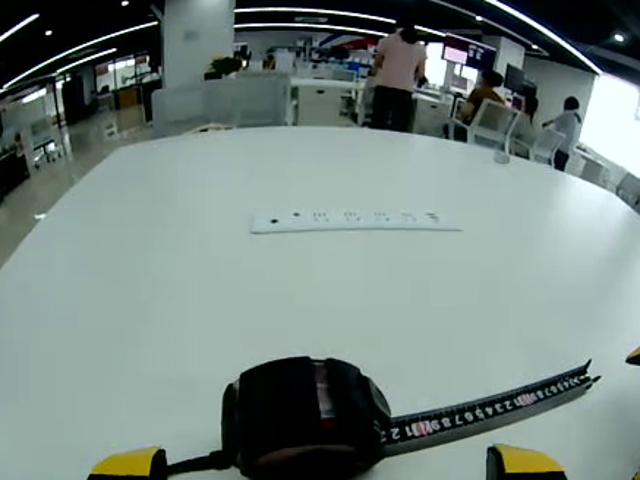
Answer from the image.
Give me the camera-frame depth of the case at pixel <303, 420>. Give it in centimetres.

About 11 centimetres

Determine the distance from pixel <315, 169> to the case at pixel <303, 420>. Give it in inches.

About 21 inches

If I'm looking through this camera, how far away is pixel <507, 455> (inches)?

About 3 inches

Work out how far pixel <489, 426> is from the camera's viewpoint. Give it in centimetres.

About 17 centimetres

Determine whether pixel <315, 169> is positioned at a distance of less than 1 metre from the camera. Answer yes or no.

Yes

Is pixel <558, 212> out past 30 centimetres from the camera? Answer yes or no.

Yes

